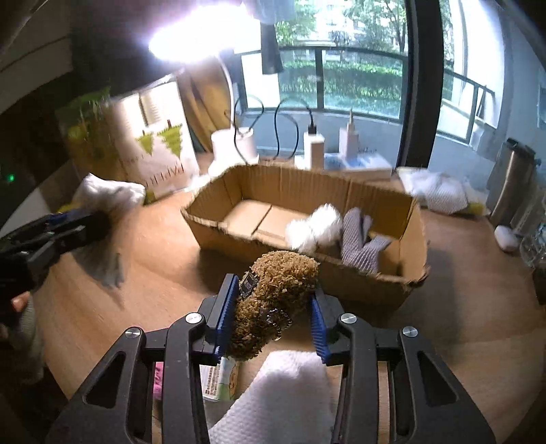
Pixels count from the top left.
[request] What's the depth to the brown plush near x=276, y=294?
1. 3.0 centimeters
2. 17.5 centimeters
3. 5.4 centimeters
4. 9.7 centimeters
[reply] 4. 9.7 centimeters
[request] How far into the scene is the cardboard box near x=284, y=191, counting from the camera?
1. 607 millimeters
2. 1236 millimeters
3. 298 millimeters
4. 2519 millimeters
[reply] 3. 298 millimeters
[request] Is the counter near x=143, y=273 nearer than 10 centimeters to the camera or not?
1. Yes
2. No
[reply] 2. No
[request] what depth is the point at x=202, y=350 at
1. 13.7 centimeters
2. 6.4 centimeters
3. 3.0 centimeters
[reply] 2. 6.4 centimeters
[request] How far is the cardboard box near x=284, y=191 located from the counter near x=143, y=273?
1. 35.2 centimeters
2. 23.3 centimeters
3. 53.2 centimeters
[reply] 2. 23.3 centimeters
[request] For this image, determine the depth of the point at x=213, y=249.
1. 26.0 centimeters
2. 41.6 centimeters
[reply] 1. 26.0 centimeters
